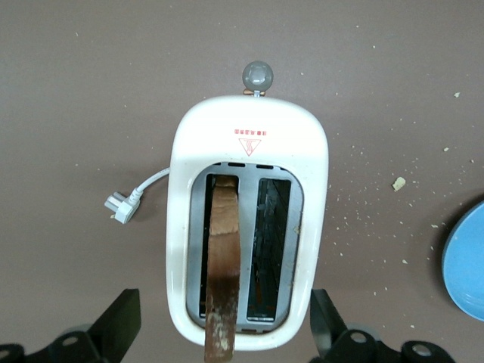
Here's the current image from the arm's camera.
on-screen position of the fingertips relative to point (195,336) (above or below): Above
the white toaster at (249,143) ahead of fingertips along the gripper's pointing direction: 6.4 cm
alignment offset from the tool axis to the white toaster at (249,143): Right: 1.4 cm; up: 8.8 cm
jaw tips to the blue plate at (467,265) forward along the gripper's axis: 24.3 cm
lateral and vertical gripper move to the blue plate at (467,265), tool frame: Right: 32.7 cm; down: 7.3 cm
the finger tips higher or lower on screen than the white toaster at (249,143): Lower
